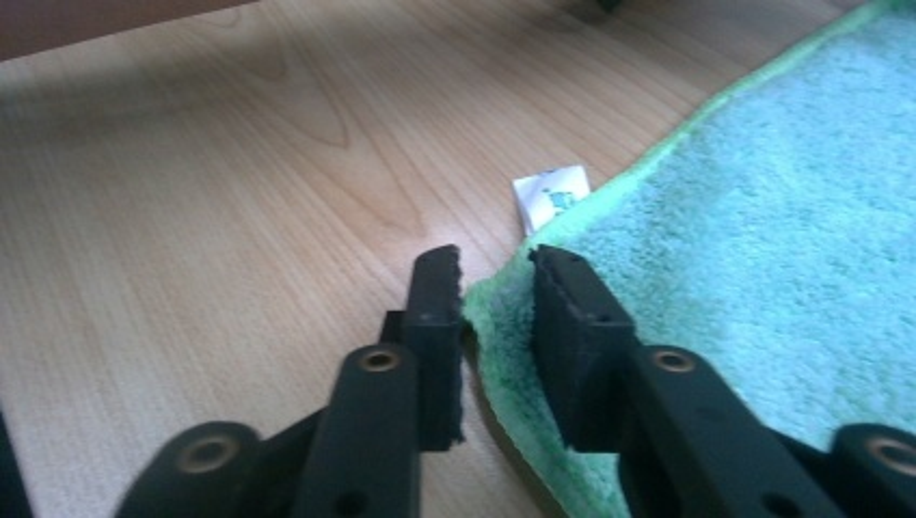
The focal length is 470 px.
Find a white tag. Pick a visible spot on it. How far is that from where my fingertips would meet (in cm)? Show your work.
Where the fingertips would meet: pixel (494, 286), depth ≈ 11.2 cm
White tag: pixel (551, 191), depth ≈ 13.2 cm
Ahead = object depth − fingertip depth = 13.2 − 11.2 = 2.0 cm
Right of the fingertips ≈ 1.8 cm
Down from the fingertips ≈ -2.6 cm
Straight-line distance = √(ahead² + right² + down²) = √(2.0² + 1.8² + (-2.6)²) = 3.7 cm
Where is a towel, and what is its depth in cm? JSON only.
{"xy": [746, 238], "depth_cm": 10.7}
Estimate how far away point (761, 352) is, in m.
0.09
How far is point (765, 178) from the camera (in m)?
0.13
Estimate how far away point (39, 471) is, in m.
0.10
